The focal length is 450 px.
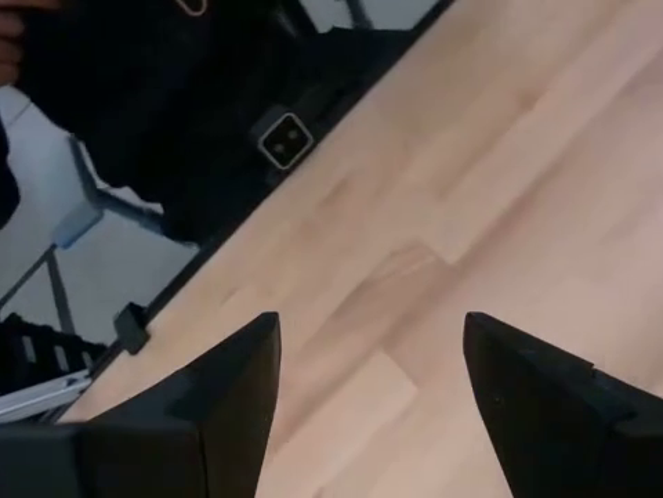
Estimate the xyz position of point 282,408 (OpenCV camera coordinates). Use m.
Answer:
(-0.038, 0.123, 0.345)

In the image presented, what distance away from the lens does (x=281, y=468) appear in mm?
325

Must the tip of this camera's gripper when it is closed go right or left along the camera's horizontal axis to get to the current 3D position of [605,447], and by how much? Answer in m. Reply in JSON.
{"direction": "right", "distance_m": 0.025}

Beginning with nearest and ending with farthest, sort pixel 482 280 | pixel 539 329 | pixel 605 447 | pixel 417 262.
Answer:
pixel 605 447
pixel 539 329
pixel 482 280
pixel 417 262

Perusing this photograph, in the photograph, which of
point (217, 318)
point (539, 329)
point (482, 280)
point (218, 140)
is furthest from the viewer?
point (218, 140)

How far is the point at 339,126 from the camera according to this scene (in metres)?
0.448

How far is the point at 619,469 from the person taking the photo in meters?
0.057

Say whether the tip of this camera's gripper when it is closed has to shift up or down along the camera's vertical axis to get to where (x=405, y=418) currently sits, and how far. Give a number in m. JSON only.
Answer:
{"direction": "down", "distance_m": 0.094}

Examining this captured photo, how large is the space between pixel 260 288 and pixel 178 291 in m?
0.105

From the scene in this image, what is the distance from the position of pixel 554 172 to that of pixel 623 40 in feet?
0.401

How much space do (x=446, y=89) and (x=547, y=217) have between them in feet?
0.523

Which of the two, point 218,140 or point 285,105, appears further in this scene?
point 218,140

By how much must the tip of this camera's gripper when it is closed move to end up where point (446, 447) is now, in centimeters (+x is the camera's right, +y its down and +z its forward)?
(6.0, 10.5, 17.0)

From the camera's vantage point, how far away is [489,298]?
1.000 ft

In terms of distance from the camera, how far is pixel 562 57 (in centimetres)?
35.8

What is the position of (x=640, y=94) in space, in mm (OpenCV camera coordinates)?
(220, -110, 315)

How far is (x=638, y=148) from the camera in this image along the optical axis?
29.9 cm

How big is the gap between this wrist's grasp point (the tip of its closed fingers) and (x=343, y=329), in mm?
244

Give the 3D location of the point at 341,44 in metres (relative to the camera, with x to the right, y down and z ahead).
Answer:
(0.010, -0.205, 0.452)

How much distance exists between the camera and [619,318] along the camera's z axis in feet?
0.862

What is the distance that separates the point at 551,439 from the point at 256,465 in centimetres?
5.2

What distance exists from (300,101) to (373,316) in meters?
0.212

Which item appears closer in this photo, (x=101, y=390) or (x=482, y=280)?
(x=482, y=280)

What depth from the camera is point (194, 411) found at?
60mm

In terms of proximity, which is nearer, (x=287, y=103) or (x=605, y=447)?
(x=605, y=447)

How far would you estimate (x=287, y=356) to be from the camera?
14.29 inches

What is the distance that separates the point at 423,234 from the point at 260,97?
21.2 cm
